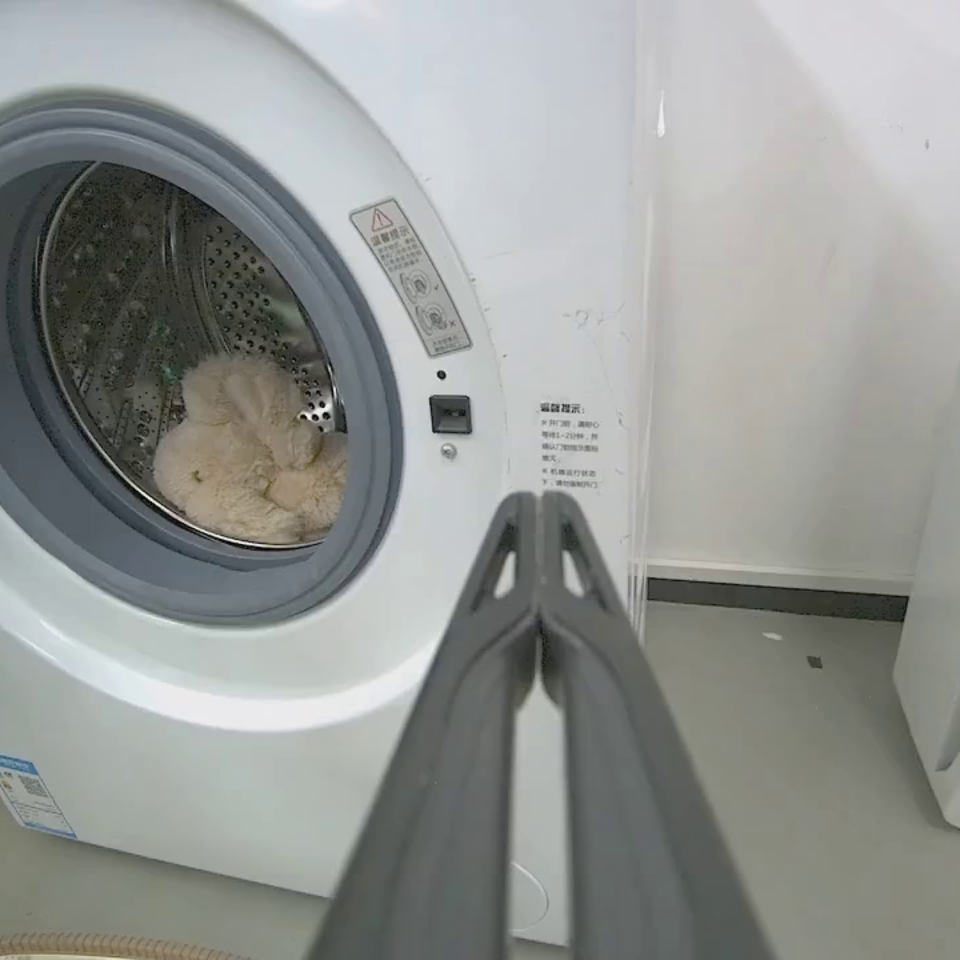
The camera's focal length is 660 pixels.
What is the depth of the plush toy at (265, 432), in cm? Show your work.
True size: about 15.3 cm
Edges: (226, 534), (288, 375)
Apparent size = sqrt((288 - 226)^2 + (534 - 375)^2) = 171 px
Depth = focal length * true size / apparent size = 660 * 15.3 / 171 = 59.1 cm
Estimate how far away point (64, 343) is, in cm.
51.8
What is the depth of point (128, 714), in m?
0.511
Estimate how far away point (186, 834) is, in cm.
57.5
